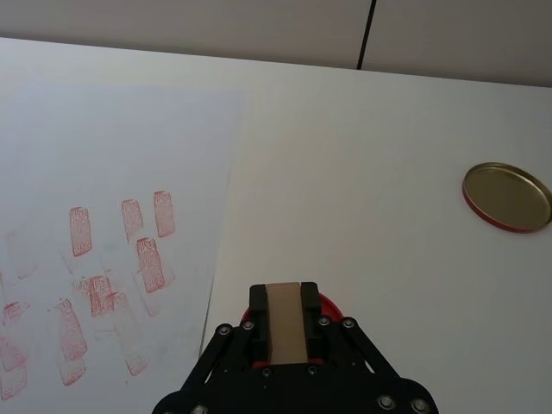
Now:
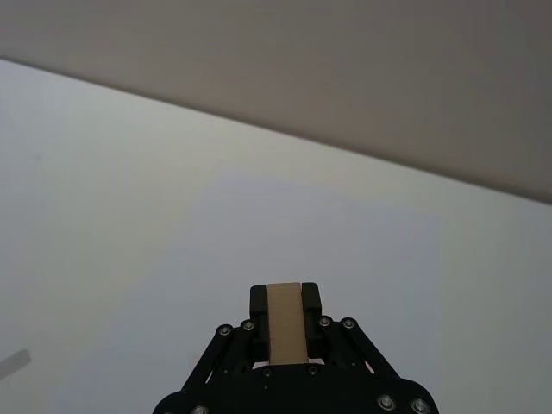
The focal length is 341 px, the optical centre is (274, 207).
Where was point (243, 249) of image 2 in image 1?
[52, 144]
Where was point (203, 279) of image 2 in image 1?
[12, 175]
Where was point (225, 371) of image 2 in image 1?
on the gripper
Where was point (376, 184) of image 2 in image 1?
[182, 70]
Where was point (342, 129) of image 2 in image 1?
[145, 26]
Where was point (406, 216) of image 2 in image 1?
[208, 91]
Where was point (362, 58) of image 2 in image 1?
out of view
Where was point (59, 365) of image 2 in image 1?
out of view
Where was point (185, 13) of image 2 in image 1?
out of view
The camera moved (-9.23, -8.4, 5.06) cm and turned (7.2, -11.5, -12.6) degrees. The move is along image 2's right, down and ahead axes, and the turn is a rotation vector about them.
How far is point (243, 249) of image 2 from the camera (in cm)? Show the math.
Match in image 1: (52, 144)
Lens distortion: small
Without the rotation = (52, 144) rotated by (-7.2, 11.5, 12.6) degrees = (154, 157)
Shift in y = 157 - 249 = -92 px
Pixels from centre = 157 - 207 = -50 px
Depth = (focal length * move down - pixels from centre * move ahead) / shift = (341 * (-8.4) - (-50) * 5.06) / (-92) = (-2864.4 - (-253)) / (-92) = -2611.4 / (-92) = 28.4 cm
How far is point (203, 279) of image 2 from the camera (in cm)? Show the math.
Match in image 1: (12, 175)
Lens distortion: small
Without the rotation = (12, 175) rotated by (-7.2, 11.5, 12.6) degrees = (116, 177)
Shift in y = 177 - 279 = -102 px
Pixels from centre = 177 - 207 = -30 px
Depth = (focal length * move down - pixels from centre * move ahead) / shift = (341 * (-8.4) - (-30) * 5.06) / (-102) = (-2864.4 - (-151.8)) / (-102) = -2712.6 / (-102) = 26.6 cm
